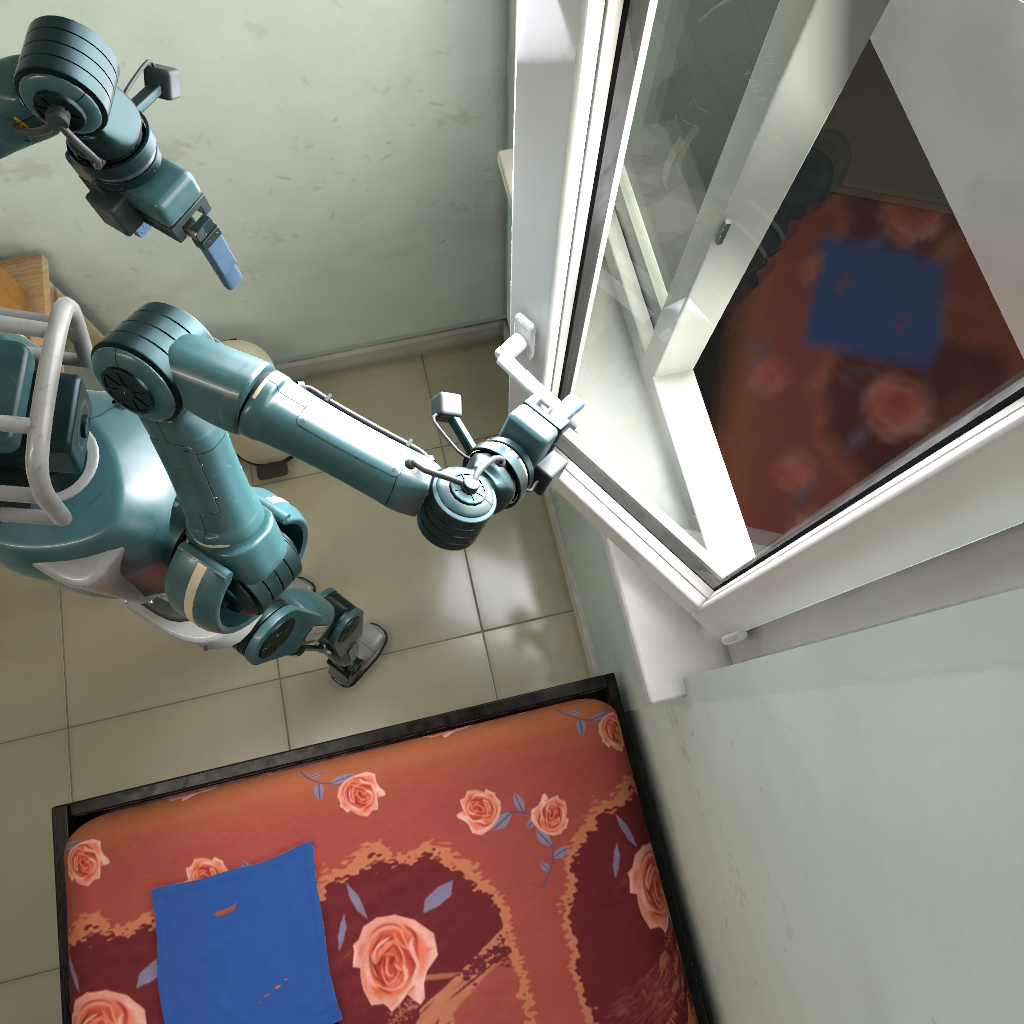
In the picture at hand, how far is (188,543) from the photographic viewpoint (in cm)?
81.4

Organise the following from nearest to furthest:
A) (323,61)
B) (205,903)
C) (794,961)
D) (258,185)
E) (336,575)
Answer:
(794,961), (323,61), (205,903), (258,185), (336,575)

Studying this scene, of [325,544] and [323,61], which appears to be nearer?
[323,61]

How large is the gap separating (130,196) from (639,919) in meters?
1.471

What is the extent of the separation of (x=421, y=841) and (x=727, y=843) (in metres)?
0.652

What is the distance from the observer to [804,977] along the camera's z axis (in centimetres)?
88.7

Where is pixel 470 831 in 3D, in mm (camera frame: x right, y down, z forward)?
(-85, 652, 1475)

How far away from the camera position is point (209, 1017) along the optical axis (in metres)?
1.373

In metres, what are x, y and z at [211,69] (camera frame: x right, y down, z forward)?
(-0.542, -0.798, 1.304)

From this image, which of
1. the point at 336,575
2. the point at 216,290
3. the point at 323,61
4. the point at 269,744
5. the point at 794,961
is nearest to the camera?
the point at 794,961

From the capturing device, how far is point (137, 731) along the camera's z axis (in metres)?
2.055

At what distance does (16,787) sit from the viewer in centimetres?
200.9

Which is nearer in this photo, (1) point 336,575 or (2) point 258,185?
(2) point 258,185

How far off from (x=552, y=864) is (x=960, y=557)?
1149 mm

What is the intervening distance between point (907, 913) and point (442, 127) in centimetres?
156.9

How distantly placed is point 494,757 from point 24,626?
1542 millimetres

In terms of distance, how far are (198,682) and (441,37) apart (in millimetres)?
1749

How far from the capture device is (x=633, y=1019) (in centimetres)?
138.4

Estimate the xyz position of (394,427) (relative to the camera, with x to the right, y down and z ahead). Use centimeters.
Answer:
(-37.8, -27.2, 232.8)

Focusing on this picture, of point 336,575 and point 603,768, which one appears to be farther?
point 336,575

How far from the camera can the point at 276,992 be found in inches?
54.56

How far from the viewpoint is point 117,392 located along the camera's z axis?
2.088 feet

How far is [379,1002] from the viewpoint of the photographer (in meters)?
1.388
